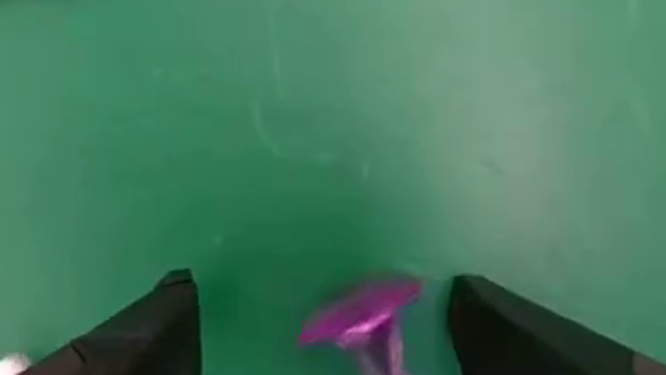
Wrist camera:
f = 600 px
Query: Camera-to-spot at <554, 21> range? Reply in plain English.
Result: 11.3 centimetres.
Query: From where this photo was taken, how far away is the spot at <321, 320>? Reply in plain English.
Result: About 11.0 centimetres from the camera.
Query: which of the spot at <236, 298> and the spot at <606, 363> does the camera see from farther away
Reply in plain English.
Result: The spot at <236, 298> is further away.
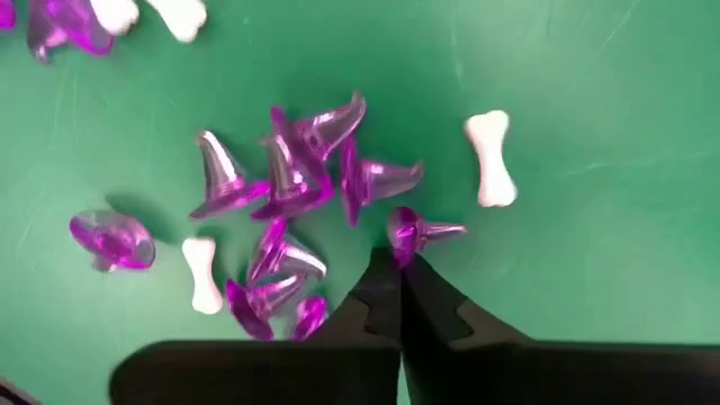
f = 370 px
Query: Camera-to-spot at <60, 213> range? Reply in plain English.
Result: 10.9 centimetres.
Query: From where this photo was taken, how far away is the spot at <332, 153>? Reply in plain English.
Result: About 9.8 centimetres from the camera.
